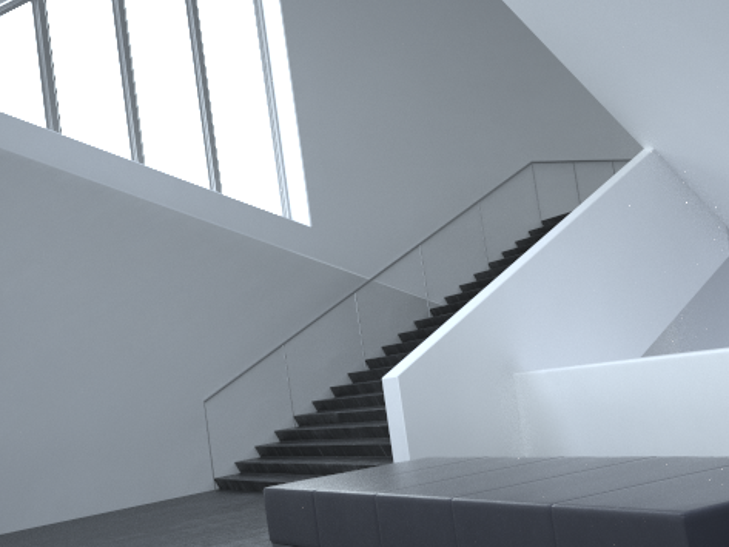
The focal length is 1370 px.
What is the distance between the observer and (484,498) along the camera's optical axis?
767 cm

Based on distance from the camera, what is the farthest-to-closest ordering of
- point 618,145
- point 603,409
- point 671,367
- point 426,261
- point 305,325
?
point 618,145 → point 426,261 → point 305,325 → point 603,409 → point 671,367

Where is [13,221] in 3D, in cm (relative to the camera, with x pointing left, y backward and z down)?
(467, -1863, -71)

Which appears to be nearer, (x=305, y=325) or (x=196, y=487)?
(x=196, y=487)

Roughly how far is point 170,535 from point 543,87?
1378 cm

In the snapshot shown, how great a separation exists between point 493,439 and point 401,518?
20.1 feet

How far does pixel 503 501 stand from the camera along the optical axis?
291 inches

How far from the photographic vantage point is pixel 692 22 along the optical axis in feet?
45.2

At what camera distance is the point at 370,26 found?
22999 millimetres

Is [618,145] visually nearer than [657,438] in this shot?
No

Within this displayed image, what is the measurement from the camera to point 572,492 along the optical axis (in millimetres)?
7278

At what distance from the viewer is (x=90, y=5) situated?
2049cm

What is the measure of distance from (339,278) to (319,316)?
762 millimetres

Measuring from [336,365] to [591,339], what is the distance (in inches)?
245

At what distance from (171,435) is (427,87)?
7.78m

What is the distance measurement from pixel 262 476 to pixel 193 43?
7036 millimetres

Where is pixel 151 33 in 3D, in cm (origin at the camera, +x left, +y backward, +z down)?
(325, -2107, -369)

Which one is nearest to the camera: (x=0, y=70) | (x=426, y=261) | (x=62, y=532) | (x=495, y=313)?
(x=495, y=313)

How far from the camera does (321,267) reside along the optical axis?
2165 centimetres

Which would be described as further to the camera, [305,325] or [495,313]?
[305,325]

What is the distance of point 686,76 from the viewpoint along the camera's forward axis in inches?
596

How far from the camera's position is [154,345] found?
64.5 ft

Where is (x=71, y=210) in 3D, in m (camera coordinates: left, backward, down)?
(4.02, -19.17, -0.88)
